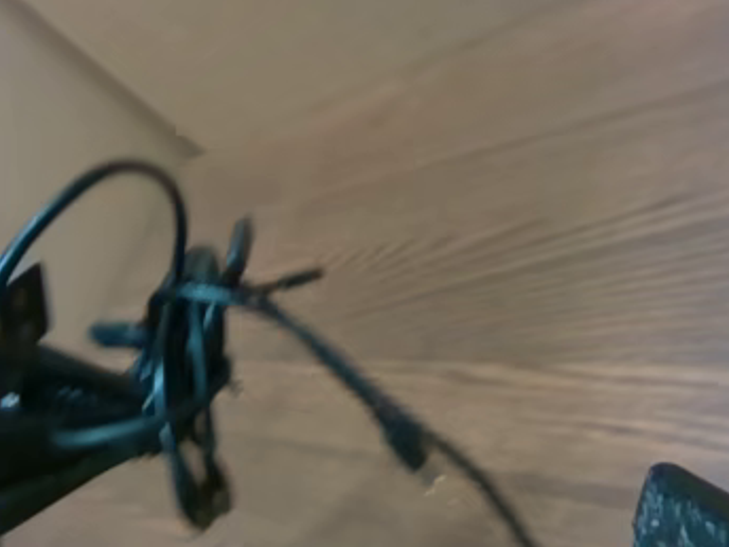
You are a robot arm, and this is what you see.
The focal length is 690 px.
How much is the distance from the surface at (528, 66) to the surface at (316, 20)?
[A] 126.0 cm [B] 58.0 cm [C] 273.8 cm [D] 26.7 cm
[D] 26.7 cm
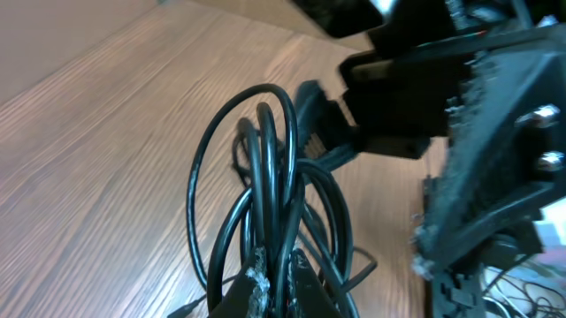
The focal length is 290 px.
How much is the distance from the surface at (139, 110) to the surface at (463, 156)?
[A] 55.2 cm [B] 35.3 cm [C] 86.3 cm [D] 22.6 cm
[A] 55.2 cm
